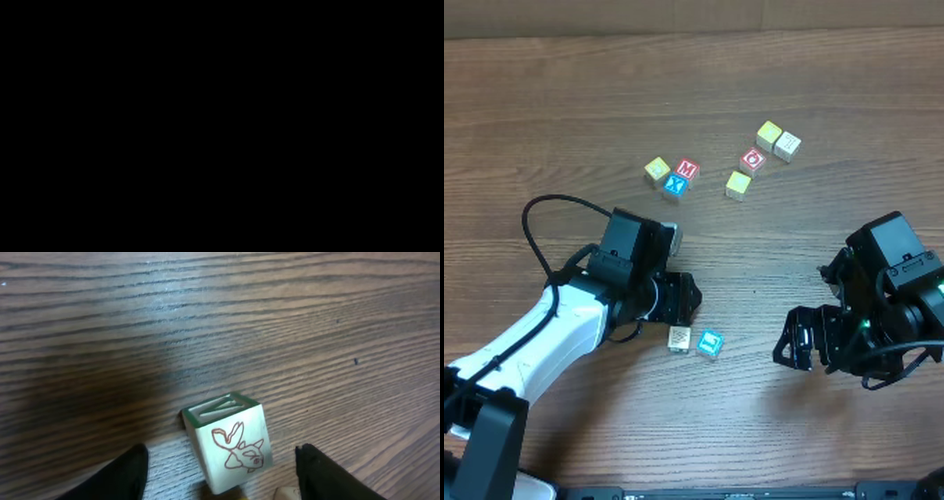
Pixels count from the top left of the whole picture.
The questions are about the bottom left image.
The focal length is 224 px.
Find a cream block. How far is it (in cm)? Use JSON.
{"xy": [230, 448], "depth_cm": 9.0}
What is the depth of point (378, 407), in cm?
16.2
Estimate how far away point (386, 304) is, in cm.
15.3
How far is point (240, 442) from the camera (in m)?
0.09
